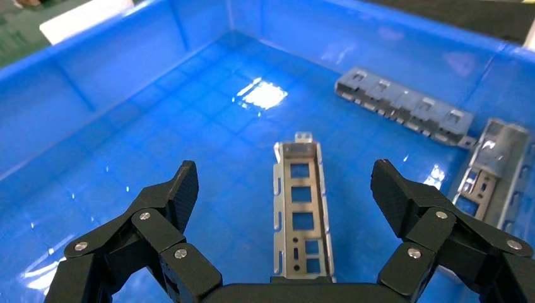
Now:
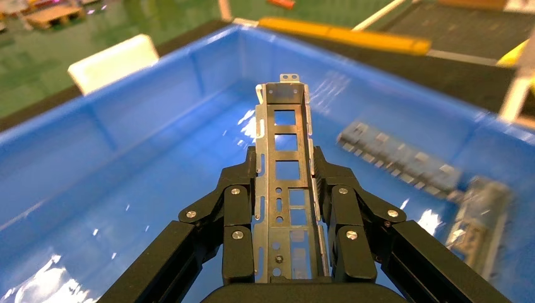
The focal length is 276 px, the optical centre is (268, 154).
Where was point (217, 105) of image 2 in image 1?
[204, 60]
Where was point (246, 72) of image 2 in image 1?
[233, 25]
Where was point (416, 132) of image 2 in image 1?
[422, 75]
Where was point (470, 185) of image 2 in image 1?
[483, 129]
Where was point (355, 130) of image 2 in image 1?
[354, 77]
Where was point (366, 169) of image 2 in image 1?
[368, 118]
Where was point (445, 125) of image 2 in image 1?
[455, 63]
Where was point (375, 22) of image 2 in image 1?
out of view
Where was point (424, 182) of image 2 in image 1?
[431, 129]
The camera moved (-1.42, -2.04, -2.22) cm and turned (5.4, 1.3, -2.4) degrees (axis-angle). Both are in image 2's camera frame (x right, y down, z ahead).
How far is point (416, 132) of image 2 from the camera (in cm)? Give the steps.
Match in image 1: (422, 75)
Lens distortion: small
Corrected for the turn = (422, 75) rotated by (-5.4, -1.3, 2.4) degrees = (413, 109)
Disparity in y = 109 − 132 = -23 px
Pixels from centre = 109 − 154 = -45 px
Depth = (focal length × move down − pixels from centre × move ahead) / disparity = (276 × (-2.04) − (-45) × (-2.22)) / (-23) = (-563.04 − 99.9) / (-23) = -662.94 / (-23) = 28.8 cm
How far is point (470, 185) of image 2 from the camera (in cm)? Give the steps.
Match in image 1: (483, 129)
Lens distortion: small
Corrected for the turn = (483, 129) rotated by (-5.4, -1.3, 2.4) degrees = (473, 164)
Disparity in y = 164 − 185 = -21 px
Pixels from centre = 164 − 154 = 10 px
Depth = (focal length × move down − pixels from centre × move ahead) / disparity = (276 × (-2.04) − 10 × (-2.22)) / (-21) = (-563.04 − (-22.2)) / (-21) = -540.84 / (-21) = 25.8 cm
